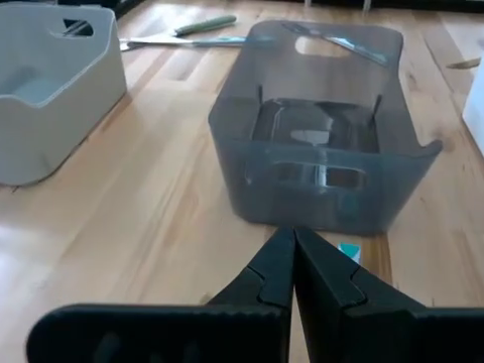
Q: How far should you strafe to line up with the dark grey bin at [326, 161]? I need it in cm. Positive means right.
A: +2.3
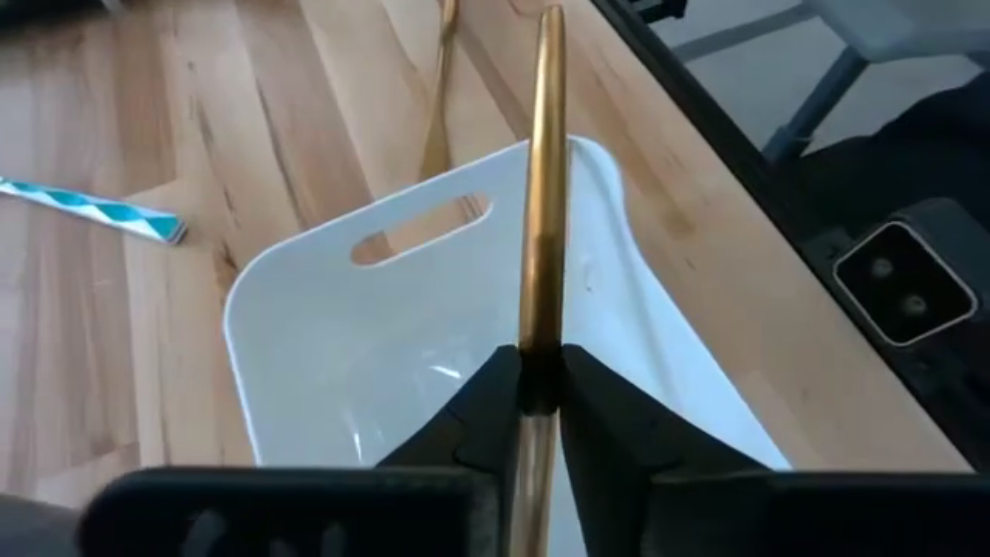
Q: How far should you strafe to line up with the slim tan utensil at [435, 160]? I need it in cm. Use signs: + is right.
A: -4.5
